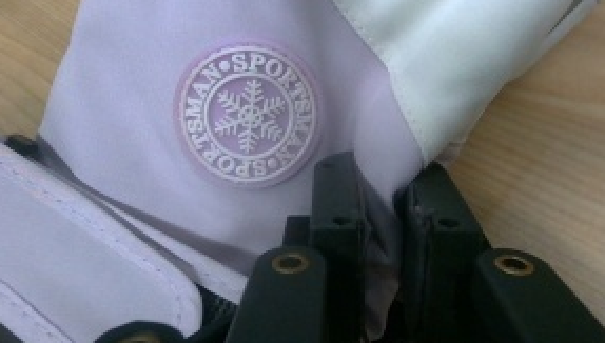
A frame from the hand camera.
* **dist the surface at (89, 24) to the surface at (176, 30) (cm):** 2.1
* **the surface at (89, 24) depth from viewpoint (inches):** 3.9
